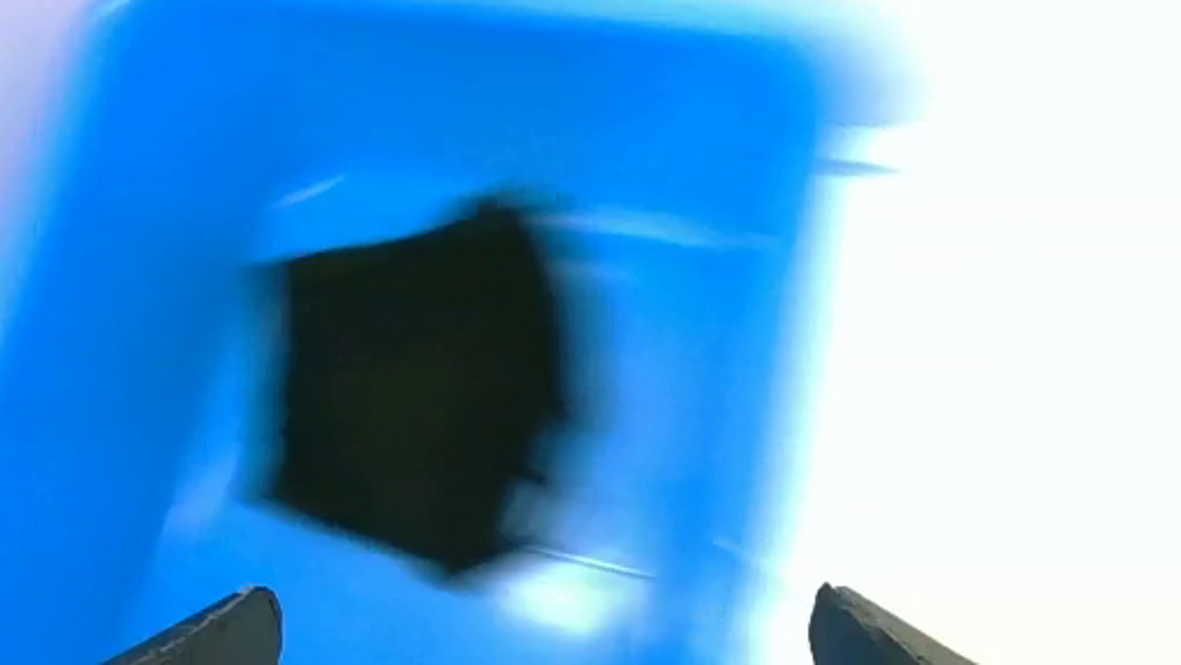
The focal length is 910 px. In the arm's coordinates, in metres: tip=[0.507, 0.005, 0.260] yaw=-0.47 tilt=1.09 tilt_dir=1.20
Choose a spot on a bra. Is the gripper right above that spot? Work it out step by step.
Bra: pixel (420, 383)
Going straight down, the gripper lands at: (683, 645)
Offset right in the image: about -0.121 m
Offset up in the image: about 0.119 m
Image right, in the arm's axes = (cos(yaw), sin(yaw)) = (cos(-0.47), sin(-0.47)) = (0.892, -0.453)
Image up, in the arm's axes = (-sin(yaw), cos(yaw)) = (0.453, 0.892)
Move = offset right * image right + offset up * image up = -0.121 * (0.892, -0.453) + 0.119 * (0.453, 0.892) = (-0.054, 0.161) m
Goal = tip + move = (0.507, 0.005) + (-0.054, 0.161) = (0.453, 0.166) m
Length of the move = sqrt((-0.054)^2 + 0.161^2) = 0.170 m
Lined up (within 0.02 m)? 0.170 >= 0.02, so no
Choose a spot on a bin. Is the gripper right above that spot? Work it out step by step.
Bin: pixel (109, 420)
Going straight down, the gripper lands at: (683, 645)
Offset right in the image: about -0.235 m
Offset up in the image: about 0.090 m
Image right, in the arm's axes = (cos(yaw), sin(yaw)) = (cos(-0.47), sin(-0.47)) = (0.892, -0.453)
Image up, in the arm's axes = (-sin(yaw), cos(yaw)) = (0.453, 0.892)
Move = offset right * image right + offset up * image up = -0.235 * (0.892, -0.453) + 0.090 * (0.453, 0.892) = (-0.169, 0.187) m
Goal = tip + move = (0.507, 0.005) + (-0.169, 0.187) = (0.338, 0.192) m
Length of the move = sqrt((-0.169)^2 + 0.187^2) = 0.252 m
Lined up (within 0.02 m)? 0.252 >= 0.02, so no
